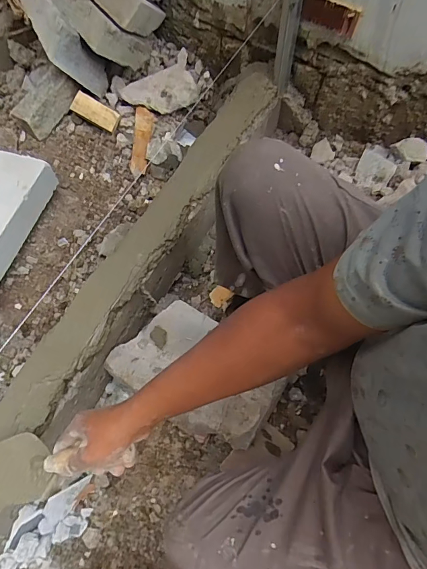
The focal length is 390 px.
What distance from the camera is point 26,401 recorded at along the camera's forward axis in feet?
2.162

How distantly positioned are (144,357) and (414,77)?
77.1cm

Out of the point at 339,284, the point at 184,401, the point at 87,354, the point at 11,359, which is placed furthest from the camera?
the point at 11,359

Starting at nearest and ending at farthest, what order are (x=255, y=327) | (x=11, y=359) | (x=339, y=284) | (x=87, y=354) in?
(x=339, y=284) → (x=255, y=327) → (x=87, y=354) → (x=11, y=359)

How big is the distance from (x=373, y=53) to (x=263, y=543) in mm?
866

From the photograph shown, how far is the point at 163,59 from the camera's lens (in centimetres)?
107.5

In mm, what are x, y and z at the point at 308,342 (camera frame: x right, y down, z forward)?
(93, 56, 392)

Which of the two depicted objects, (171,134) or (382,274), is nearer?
(382,274)

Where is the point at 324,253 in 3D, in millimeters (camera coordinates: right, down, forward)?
(132, -38, 471)

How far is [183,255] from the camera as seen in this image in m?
0.891

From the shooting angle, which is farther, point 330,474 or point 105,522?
point 105,522

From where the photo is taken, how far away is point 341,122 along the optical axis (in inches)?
38.14

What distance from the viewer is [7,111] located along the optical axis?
3.295 ft

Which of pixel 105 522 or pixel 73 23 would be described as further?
pixel 73 23

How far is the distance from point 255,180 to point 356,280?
0.651 feet

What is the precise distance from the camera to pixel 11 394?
66.4cm

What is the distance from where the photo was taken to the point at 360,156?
3.249ft

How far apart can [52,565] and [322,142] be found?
42.29 inches

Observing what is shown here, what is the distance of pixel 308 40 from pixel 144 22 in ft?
1.330

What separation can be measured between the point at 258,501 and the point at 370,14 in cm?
84.2

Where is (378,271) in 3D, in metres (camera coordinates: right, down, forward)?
(0.119, -0.010, 0.287)

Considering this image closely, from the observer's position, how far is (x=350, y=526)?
0.474 metres

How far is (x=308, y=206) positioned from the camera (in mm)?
453
